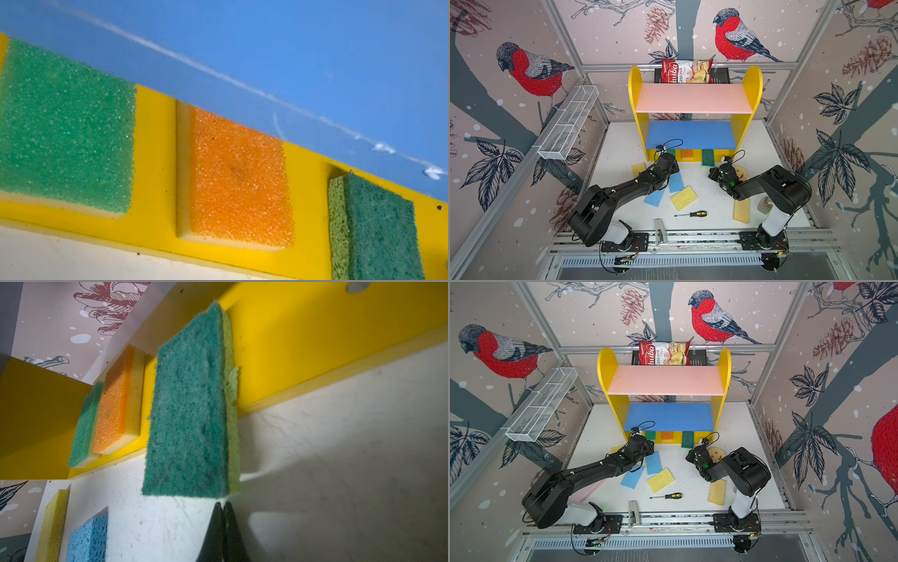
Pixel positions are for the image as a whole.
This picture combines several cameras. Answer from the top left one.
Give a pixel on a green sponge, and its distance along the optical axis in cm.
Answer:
(59, 126), 17.4 cm

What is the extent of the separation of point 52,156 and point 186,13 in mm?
112

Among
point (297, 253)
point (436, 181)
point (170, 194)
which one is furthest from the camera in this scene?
point (297, 253)

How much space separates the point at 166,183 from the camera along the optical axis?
0.720ft

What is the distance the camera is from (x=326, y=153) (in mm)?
109

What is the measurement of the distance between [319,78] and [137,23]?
4.9cm

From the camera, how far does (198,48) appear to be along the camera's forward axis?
8.4cm

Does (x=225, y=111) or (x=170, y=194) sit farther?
(x=170, y=194)

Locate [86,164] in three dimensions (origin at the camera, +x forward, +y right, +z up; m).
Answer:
(0.175, -0.066, -0.011)

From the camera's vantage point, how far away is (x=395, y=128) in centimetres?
11.5

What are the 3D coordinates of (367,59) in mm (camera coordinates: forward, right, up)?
(121, 40, 21)

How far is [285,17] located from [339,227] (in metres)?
0.20

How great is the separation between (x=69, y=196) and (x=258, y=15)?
11.4 centimetres

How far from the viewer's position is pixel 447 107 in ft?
0.45

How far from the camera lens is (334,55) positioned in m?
0.11

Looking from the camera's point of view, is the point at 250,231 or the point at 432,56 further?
the point at 250,231

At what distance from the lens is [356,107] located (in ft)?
0.35

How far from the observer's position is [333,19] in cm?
11.9

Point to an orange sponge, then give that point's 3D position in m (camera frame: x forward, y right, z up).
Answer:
(240,181), at (0.225, 0.008, -0.023)
